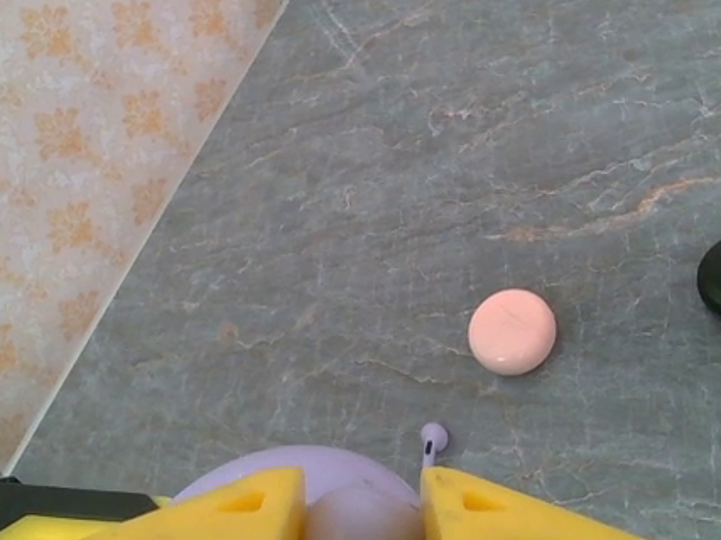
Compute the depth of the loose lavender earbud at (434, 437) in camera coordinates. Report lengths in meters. approximately 0.368 meters
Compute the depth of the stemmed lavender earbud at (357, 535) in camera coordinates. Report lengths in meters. approximately 0.084 meters
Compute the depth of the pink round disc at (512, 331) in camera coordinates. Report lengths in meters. approximately 0.363 meters
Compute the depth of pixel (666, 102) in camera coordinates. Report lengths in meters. approximately 0.403 meters
